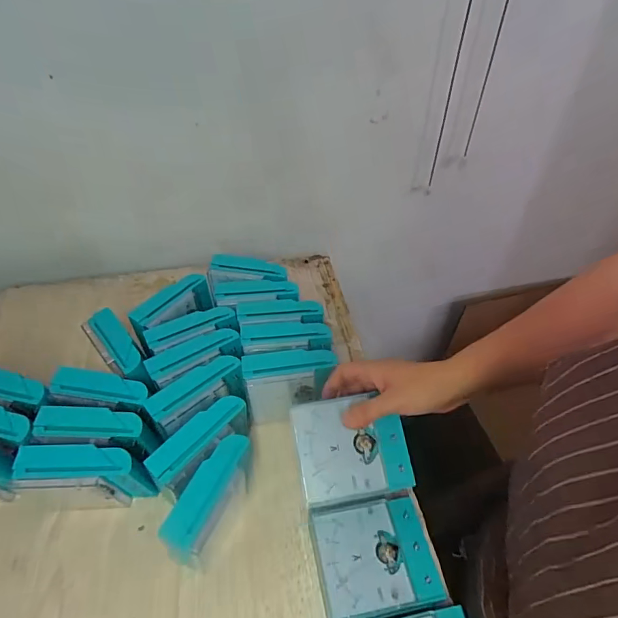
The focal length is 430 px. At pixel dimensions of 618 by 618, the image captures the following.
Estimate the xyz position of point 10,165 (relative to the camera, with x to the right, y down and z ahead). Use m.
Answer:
(-0.420, -0.201, 0.611)

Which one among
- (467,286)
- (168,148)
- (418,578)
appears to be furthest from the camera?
(467,286)

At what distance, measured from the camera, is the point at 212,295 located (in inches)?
23.55

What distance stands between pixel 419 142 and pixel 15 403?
70.4 centimetres

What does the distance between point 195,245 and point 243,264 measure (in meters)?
0.19

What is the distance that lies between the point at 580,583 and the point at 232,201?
646mm

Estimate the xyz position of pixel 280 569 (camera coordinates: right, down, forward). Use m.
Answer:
(-0.030, 0.274, 0.436)

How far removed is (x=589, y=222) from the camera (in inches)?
38.14

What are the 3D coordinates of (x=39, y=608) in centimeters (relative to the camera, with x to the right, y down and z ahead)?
(-26.4, 29.4, 40.5)

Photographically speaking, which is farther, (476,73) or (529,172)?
(529,172)

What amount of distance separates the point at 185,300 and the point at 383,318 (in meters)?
0.60

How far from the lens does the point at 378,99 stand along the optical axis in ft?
2.21

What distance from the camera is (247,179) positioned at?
0.69 m

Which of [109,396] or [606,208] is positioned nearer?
[109,396]

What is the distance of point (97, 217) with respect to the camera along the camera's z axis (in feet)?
2.31

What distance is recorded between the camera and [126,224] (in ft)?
2.38

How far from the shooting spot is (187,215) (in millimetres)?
722

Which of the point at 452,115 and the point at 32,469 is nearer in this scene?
the point at 32,469

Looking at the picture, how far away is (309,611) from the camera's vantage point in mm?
408

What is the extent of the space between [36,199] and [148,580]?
0.56 meters

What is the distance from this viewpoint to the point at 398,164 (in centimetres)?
76.9

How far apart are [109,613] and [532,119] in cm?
96.9

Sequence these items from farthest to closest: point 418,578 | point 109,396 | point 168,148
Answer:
1. point 168,148
2. point 109,396
3. point 418,578
